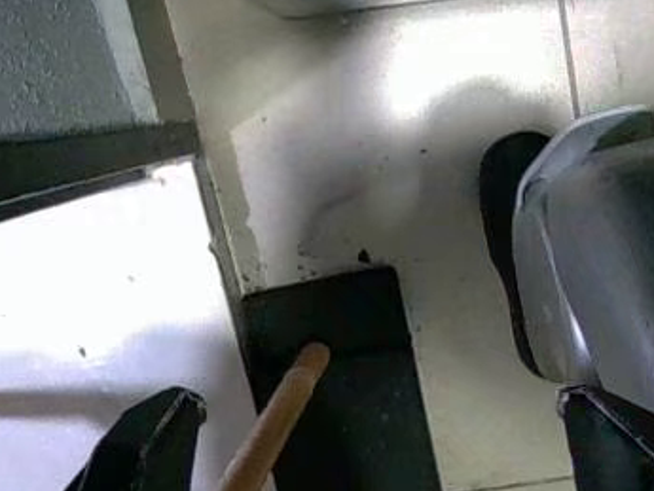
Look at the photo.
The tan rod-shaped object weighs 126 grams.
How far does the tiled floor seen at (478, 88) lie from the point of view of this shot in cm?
60.0 centimetres
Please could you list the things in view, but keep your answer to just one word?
Floor
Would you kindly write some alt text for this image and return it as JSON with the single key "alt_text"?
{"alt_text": "Downward view of a light tiled floor with a black rectangular area, a tan rounded rod, and dark gripper jaws at the lower edge"}
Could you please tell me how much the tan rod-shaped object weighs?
126 grams
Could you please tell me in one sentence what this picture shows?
The picture looks down past dark gripper jaws at a pale tiled floor, with a tan rod-shaped object over a black rectangular surface and a shiny grey object at the right.
